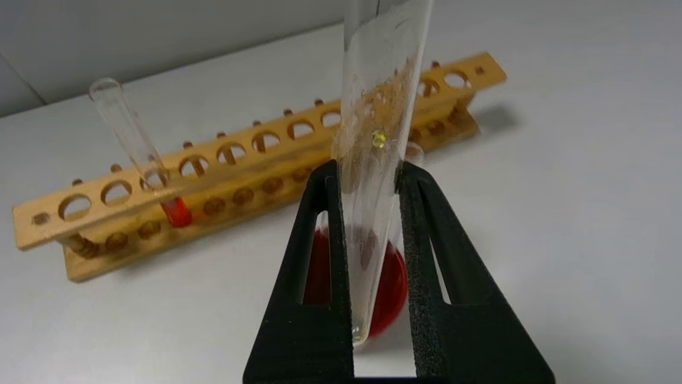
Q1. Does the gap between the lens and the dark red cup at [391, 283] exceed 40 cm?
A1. nope

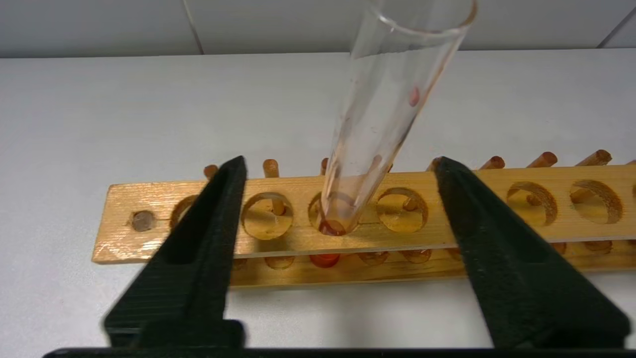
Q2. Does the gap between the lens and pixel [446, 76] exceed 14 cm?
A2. yep

